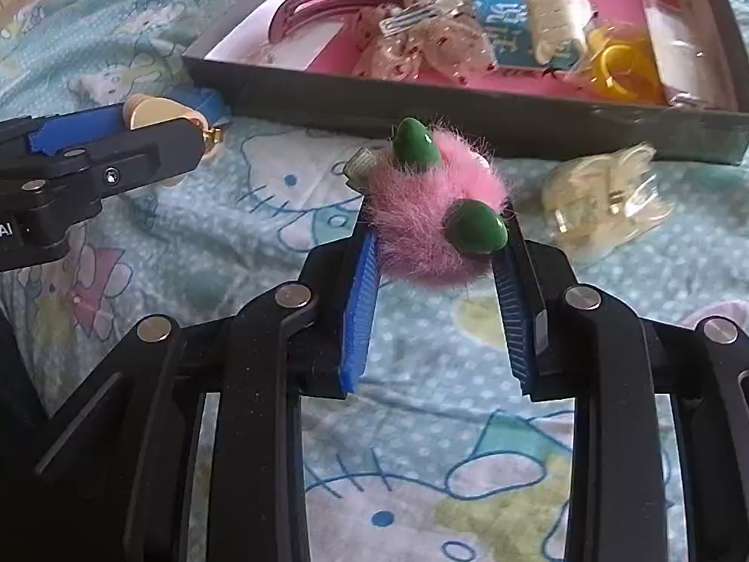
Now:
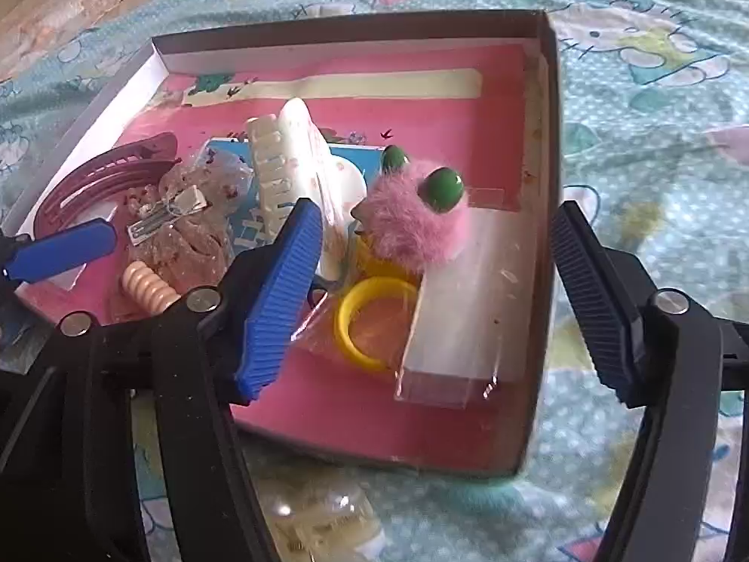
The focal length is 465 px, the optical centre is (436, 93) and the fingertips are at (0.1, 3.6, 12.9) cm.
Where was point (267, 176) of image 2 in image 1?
out of view
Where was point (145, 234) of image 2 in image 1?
[399, 27]
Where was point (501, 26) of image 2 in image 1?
out of view
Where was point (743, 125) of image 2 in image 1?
out of view
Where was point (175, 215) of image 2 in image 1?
[435, 13]
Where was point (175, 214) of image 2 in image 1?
[435, 13]
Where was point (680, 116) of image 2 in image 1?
out of view
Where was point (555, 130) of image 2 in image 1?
out of view
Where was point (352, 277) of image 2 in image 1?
[601, 46]
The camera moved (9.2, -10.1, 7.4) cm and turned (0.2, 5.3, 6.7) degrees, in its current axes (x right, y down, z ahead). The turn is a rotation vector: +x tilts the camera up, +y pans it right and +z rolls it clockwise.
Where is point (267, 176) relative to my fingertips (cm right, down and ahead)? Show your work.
In image 1: out of view, so can't triangulate
Depth ~ 17.7 cm
Right of the camera ~ -6.8 cm
Down from the camera ~ 3.4 cm
Offset = (right, down, depth) - fingertips = (-6.8, 3.4, 17.7) - (0.1, 3.6, 12.9) = (-6.9, -0.2, 4.8) cm
Would closing now pinch that exact spot? no
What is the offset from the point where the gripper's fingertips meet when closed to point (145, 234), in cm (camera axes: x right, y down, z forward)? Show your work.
In image 1: (399, 27)
Lens distortion: too large to triangulate
Depth ~ 18.2 cm
Right of the camera ~ -13.9 cm
Down from the camera ~ 6.7 cm
Offset = (right, down, depth) - fingertips = (-13.9, 6.7, 18.2) - (0.1, 3.6, 12.9) = (-14.0, 3.1, 5.3) cm
Would closing now pinch that exact spot? no
